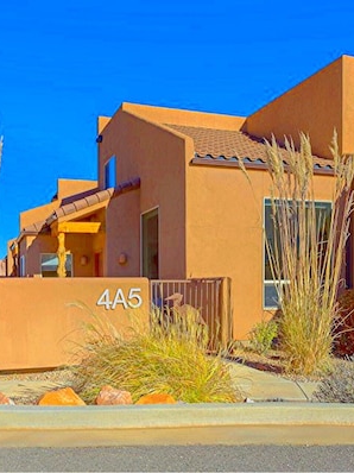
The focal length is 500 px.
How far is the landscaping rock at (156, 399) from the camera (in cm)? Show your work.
Opposite edges: (135, 401), (176, 400)
Real size ≈ 36.7 cm
Size in pixels = √((176 − 135)² + (401 − 400)²) = 41 px
Distance from the camera = focal length × real size ÷ size in pixels = 500 × 36.7 ÷ 41 = 447.6 cm
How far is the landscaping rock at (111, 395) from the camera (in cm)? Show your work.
Opposite edges: (94, 400), (132, 398)
Real size ≈ 34.1 cm
Size in pixels = √((132 − 94)² + (400 − 398)²) = 38 px
Distance from the camera = focal length × real size ÷ size in pixels = 500 × 34.1 ÷ 38 = 448.7 cm
